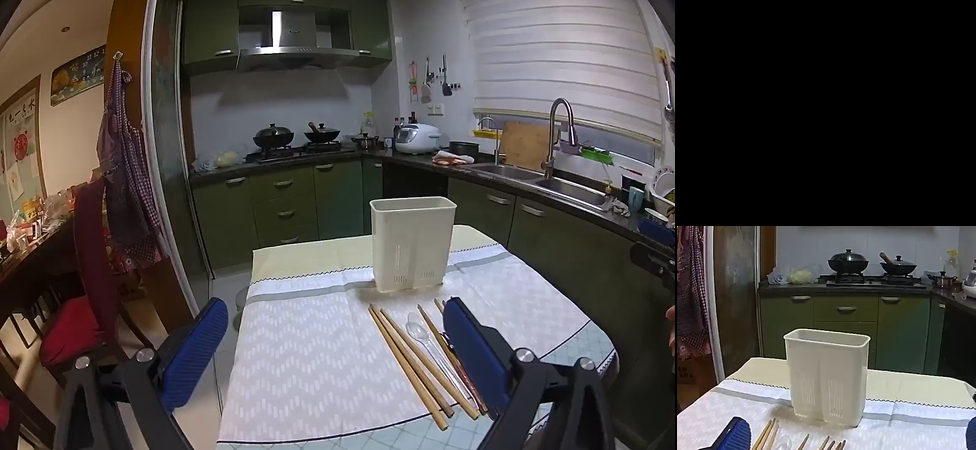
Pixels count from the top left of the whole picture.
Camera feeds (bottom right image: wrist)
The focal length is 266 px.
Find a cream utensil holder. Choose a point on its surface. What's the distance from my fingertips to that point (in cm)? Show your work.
Where the fingertips would meet: at (857, 421), depth ≈ 12.9 cm
Cream utensil holder: at (826, 375), depth ≈ 44.3 cm
Forward = object depth − fingertip depth = 44.3 − 12.9 = 31.4 cm
Right of the fingertips ≈ -4.8 cm
Down from the fingertips ≈ 0.9 cm
Distance = √(forward² + right² + down²) = √(31.4² + (-4.8)² + 0.9²) = 31.8 cm
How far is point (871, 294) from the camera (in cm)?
188.4
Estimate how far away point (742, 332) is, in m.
1.599
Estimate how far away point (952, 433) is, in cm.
44.5
